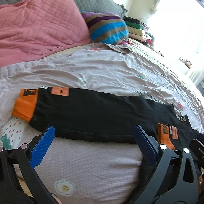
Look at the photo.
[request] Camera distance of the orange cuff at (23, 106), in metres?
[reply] 0.144 metres
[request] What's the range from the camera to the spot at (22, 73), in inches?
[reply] 8.0 inches
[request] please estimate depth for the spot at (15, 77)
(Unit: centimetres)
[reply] 19.2 centimetres
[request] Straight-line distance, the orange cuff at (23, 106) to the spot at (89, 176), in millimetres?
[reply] 179 millimetres
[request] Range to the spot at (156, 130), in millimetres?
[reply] 225 millimetres
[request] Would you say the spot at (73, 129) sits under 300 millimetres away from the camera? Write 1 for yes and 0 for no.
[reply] 1
